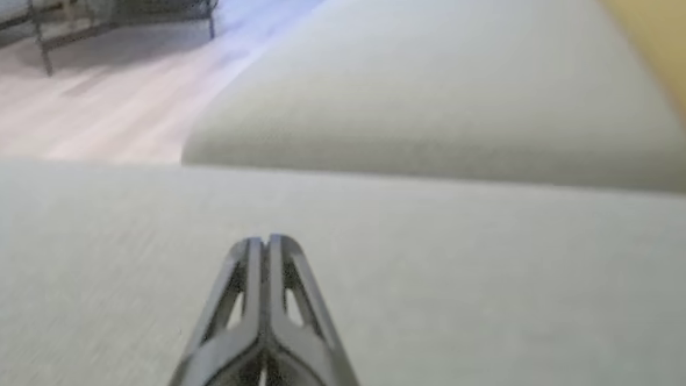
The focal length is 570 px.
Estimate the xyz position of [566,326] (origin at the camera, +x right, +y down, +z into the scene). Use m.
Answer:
(0.106, 0.064, 0.290)

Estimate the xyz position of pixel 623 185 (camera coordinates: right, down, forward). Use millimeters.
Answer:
(269, -7, 600)

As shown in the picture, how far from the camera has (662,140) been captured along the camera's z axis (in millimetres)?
619

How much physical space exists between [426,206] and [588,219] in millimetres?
100

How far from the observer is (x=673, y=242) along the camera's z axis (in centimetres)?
36.4

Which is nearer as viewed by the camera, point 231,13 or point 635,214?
point 635,214

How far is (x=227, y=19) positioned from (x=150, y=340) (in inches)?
108.87

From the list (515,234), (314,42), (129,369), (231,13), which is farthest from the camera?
(231,13)

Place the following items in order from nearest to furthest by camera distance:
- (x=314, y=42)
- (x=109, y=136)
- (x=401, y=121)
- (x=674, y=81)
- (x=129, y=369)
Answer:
1. (x=129, y=369)
2. (x=401, y=121)
3. (x=674, y=81)
4. (x=314, y=42)
5. (x=109, y=136)

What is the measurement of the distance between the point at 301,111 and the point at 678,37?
490 mm

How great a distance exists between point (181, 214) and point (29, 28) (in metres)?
3.109

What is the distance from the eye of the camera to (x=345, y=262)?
1.122 feet

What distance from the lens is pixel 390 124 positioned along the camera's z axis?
643 mm

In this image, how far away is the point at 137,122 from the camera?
1634 millimetres

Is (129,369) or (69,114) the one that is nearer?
(129,369)

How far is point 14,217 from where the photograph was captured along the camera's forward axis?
0.405 metres

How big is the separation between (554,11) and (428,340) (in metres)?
0.884

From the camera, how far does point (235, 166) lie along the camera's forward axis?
66.9 cm

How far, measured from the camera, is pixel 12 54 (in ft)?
7.971

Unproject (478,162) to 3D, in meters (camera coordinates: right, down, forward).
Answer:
(0.136, -0.031, 0.615)

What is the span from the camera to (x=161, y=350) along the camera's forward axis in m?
0.276

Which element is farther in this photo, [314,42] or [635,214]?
[314,42]

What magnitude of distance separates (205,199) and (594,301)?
26.4 centimetres
